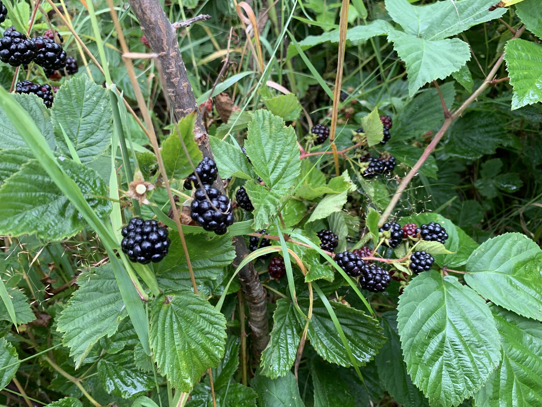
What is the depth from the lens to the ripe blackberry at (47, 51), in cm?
29.1
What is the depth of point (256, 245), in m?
0.298
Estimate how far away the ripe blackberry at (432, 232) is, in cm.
28.8
